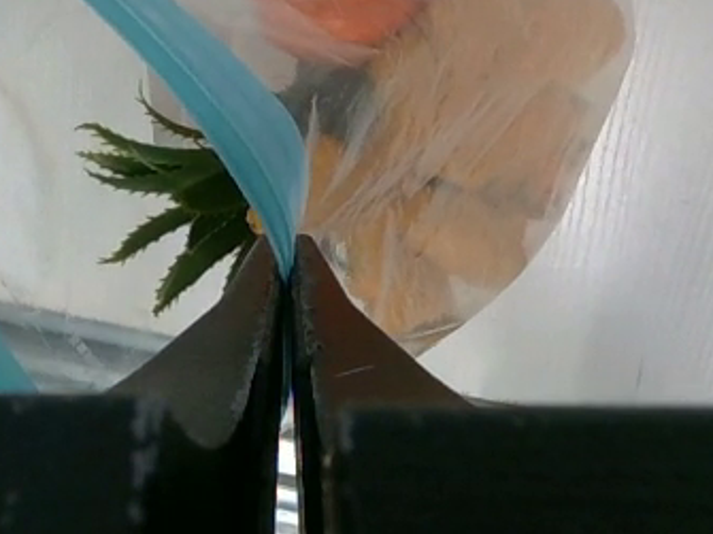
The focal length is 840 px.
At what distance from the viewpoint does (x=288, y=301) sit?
0.395 feet

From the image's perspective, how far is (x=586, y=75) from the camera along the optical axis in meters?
0.376

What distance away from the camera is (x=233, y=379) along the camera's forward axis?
0.089 meters

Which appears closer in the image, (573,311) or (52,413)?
(52,413)

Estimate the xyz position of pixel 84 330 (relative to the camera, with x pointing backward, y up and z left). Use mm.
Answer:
(-450, -34, 149)

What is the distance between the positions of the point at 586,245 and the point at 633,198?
3.1 cm

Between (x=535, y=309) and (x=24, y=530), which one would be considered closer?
(x=24, y=530)

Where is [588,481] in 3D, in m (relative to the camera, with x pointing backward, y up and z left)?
(-0.036, -0.008, -0.009)

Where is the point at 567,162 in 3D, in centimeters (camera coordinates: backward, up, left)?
(-38.7, 4.9, -9.5)

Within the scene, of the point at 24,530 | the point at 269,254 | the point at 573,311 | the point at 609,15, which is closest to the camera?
the point at 24,530

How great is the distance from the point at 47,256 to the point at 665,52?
32.2cm

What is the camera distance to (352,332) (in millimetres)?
104

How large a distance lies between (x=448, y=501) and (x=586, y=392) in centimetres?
42.1

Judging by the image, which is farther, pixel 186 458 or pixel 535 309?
pixel 535 309

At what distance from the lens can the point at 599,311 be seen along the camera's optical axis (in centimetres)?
42.3

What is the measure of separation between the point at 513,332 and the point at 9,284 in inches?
10.50

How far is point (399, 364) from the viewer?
0.309 feet

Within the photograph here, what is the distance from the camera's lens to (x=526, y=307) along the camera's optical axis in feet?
1.395

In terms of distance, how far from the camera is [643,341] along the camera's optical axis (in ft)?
1.394

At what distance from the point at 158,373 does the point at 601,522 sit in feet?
0.211

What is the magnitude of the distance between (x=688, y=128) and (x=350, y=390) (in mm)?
346

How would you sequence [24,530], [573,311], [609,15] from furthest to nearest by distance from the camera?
[573,311] → [609,15] → [24,530]

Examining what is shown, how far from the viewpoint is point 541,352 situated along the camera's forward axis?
433 millimetres
